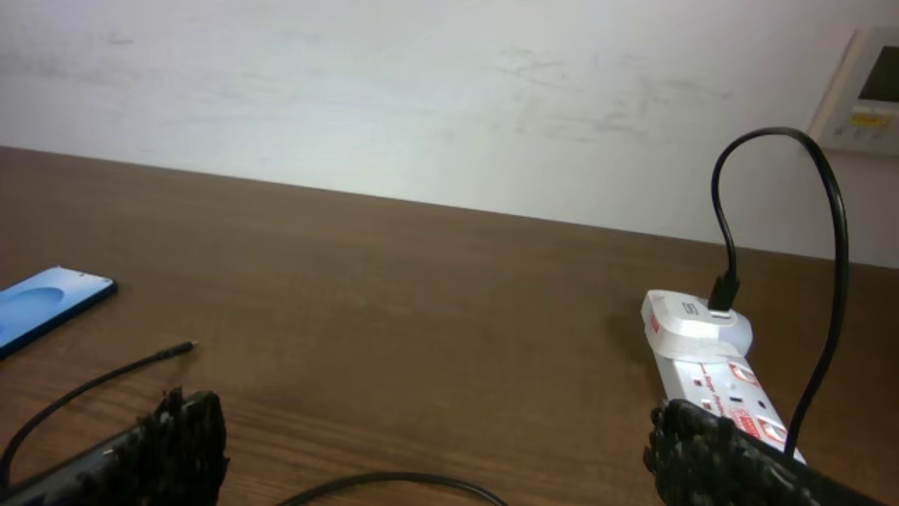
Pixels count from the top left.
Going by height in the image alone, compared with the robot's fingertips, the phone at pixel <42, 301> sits higher.
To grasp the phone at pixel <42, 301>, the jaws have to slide left.
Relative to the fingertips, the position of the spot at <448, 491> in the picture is lower.
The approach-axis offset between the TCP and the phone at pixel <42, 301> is 24.9 centimetres.
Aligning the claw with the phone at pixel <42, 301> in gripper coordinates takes 33.6 centimetres left and 12.2 centimetres down.
